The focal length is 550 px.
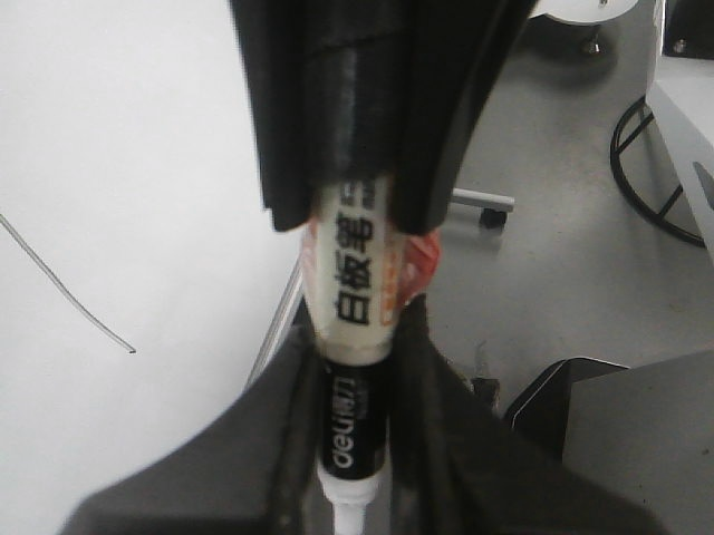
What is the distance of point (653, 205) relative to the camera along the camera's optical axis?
1.28 m

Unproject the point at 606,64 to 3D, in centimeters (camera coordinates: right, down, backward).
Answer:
(69.3, -49.9, -153.9)

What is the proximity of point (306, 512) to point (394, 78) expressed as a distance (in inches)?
2.32

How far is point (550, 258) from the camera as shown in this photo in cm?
126.3

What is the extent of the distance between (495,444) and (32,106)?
0.33m

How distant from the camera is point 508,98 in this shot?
1.53 m

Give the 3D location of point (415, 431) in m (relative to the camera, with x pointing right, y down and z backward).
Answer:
(0.009, 0.029, -0.084)

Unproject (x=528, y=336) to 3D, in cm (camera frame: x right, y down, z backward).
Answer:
(36.5, 20.0, -117.5)

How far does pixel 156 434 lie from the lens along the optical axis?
0.35 meters

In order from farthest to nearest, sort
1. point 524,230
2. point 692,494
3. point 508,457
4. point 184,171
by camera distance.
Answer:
point 524,230 → point 692,494 → point 184,171 → point 508,457

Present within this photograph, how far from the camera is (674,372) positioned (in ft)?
1.95

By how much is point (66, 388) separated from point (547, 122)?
54.97 inches

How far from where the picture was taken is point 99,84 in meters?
0.34

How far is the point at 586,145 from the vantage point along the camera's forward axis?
1409 millimetres

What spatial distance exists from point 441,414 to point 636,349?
120.2 centimetres

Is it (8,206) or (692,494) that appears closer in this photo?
(8,206)

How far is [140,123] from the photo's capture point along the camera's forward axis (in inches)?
14.00

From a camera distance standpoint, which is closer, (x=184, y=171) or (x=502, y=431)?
(x=502, y=431)

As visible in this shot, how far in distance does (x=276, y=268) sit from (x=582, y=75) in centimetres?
138.9

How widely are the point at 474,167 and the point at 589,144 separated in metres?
0.29

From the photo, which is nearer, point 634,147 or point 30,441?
point 30,441

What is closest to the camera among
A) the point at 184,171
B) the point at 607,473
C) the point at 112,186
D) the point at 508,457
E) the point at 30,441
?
the point at 508,457

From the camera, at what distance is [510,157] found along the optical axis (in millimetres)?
1426
